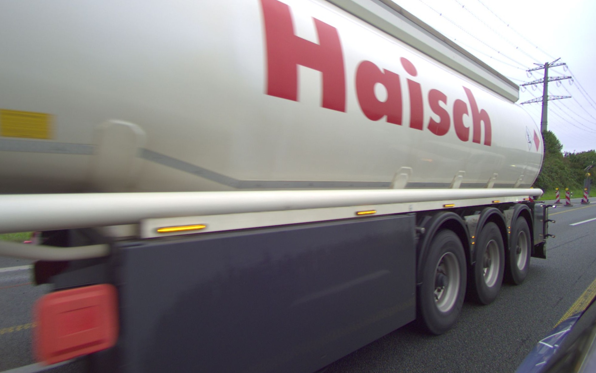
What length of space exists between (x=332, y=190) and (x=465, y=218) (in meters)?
2.31

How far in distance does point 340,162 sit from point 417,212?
1296 millimetres

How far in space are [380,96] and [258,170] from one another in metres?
1.21

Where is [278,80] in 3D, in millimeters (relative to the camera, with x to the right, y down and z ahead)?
(-104, -541, 1687)

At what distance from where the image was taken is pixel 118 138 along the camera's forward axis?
1.40 meters

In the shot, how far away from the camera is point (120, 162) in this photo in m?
1.54

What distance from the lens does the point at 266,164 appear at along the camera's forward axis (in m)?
1.90

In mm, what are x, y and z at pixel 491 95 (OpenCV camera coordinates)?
(2721, -1235, 4522)

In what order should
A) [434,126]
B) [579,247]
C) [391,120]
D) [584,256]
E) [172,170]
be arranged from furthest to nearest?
[579,247] > [584,256] > [434,126] > [391,120] > [172,170]

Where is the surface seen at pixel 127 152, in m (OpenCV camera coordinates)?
(-0.85, -0.16, 1.59)

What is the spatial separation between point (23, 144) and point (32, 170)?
0.19m

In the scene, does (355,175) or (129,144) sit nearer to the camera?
(129,144)

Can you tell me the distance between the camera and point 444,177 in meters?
3.68

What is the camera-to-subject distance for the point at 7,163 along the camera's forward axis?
132 centimetres

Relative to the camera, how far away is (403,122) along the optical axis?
2733 millimetres

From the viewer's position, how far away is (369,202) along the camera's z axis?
2.55 meters

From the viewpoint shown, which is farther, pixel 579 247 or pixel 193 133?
pixel 579 247

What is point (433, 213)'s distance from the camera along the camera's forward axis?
3337 mm

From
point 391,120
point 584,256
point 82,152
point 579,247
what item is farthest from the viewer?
point 579,247

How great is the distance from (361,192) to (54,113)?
1.99m

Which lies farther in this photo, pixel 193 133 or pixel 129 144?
pixel 193 133

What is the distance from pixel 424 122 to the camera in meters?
2.97

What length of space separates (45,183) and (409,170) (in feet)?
9.27
